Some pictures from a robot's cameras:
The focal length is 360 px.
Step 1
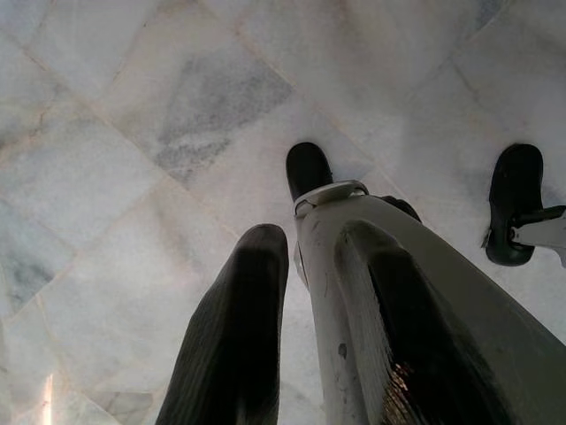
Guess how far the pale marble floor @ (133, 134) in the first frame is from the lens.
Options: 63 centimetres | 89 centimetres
63 centimetres
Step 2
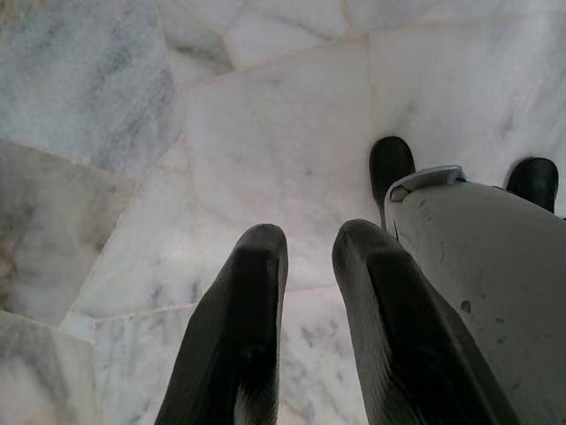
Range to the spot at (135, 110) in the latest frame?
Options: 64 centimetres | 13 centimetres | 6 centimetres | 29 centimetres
64 centimetres
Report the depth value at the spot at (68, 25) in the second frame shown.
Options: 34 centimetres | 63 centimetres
63 centimetres
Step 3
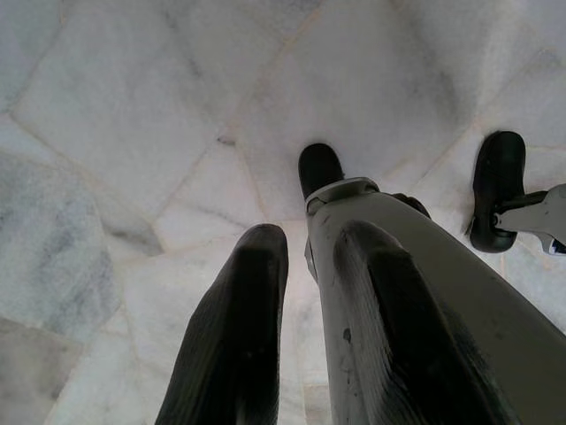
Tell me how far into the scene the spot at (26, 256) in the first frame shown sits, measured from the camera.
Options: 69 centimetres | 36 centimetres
69 centimetres
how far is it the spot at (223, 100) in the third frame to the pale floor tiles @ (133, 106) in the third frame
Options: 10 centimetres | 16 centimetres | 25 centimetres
16 centimetres
